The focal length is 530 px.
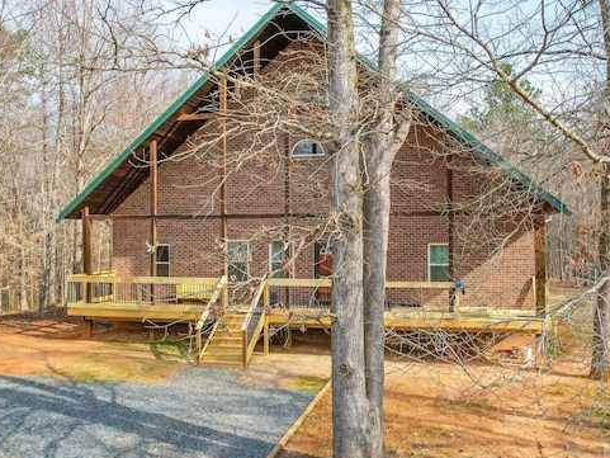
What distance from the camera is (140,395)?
387 inches

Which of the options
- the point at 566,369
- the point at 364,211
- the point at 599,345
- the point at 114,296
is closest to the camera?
the point at 599,345

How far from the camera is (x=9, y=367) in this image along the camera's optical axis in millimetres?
11955

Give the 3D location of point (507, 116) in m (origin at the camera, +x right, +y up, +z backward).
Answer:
(2.37, 1.32, -6.08)

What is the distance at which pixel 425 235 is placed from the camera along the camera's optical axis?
550 inches

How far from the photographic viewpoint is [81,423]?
8434mm

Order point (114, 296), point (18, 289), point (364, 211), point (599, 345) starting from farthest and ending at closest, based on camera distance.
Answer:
1. point (18, 289)
2. point (114, 296)
3. point (364, 211)
4. point (599, 345)

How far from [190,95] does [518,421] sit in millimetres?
9863

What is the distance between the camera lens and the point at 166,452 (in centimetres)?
738

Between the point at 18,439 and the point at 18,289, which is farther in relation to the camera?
the point at 18,289

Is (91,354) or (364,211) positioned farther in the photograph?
(91,354)

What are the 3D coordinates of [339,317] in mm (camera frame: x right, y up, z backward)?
(409, -1047, -6327)

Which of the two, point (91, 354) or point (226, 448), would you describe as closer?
point (226, 448)

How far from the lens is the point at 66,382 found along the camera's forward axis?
10614mm

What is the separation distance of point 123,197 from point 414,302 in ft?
29.8

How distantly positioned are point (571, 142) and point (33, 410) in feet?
29.2

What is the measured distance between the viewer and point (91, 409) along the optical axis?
9.09m

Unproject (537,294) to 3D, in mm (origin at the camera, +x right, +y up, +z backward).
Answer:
(5206, -1476, -11782)

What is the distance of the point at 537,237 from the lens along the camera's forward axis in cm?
1163

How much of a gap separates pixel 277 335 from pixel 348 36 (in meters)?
9.34

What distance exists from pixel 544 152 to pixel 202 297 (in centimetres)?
1049

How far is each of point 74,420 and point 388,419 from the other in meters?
4.94

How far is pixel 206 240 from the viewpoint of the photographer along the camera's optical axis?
15.7 metres
